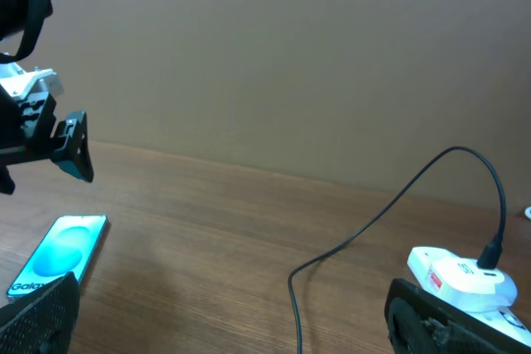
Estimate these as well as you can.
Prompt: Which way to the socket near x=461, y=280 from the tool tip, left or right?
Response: right

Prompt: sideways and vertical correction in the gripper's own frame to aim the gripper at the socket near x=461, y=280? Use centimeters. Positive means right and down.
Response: (21.6, 14.4)

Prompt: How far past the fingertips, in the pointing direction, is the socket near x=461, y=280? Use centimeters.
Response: 16.1

